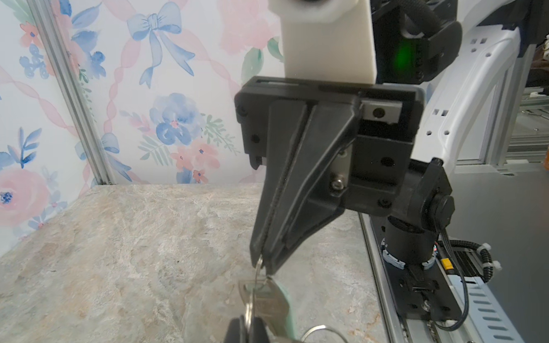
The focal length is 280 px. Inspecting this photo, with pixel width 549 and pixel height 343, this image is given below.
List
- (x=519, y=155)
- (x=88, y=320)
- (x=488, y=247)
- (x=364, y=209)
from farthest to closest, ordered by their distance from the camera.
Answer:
(x=519, y=155)
(x=488, y=247)
(x=88, y=320)
(x=364, y=209)

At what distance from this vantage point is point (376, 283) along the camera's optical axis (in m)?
0.414

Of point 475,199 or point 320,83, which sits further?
point 475,199

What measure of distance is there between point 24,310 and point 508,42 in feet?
2.520

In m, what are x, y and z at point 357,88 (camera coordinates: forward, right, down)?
(0.158, 0.044, -0.042)

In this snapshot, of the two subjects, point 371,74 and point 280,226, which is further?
point 371,74

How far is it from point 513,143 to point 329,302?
639 millimetres

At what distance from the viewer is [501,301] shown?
0.374 meters

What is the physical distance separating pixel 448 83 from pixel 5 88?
0.833m

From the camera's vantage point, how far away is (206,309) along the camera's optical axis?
0.384 metres

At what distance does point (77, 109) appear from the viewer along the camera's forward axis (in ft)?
2.330

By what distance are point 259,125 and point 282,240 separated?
7.7 centimetres

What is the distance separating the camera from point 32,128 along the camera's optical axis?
2.007ft

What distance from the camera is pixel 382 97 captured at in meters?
0.157

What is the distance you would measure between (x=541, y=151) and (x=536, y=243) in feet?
1.119

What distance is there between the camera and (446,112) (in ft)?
1.215

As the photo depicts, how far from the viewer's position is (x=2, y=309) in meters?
0.404

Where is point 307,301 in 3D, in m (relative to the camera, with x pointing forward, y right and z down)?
(0.389, 0.043, 0.167)

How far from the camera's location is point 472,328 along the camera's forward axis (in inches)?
13.59

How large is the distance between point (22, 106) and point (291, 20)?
2.497 feet

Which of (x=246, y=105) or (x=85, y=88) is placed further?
(x=85, y=88)

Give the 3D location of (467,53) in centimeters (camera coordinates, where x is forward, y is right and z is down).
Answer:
(38.5, 24.4, -14.2)

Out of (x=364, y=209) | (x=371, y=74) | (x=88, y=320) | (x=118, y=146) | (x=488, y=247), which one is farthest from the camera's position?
(x=118, y=146)
